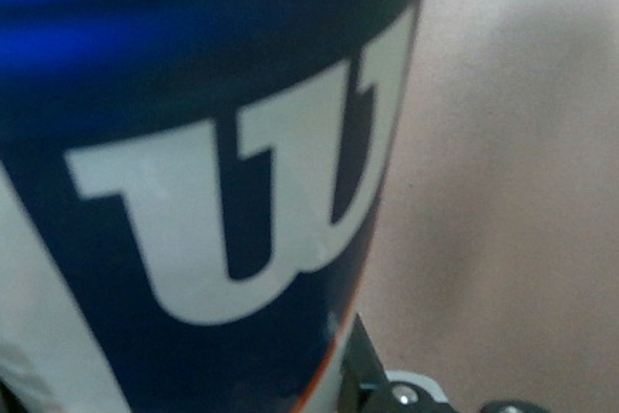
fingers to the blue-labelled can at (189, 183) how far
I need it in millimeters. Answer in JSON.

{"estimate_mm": 118}

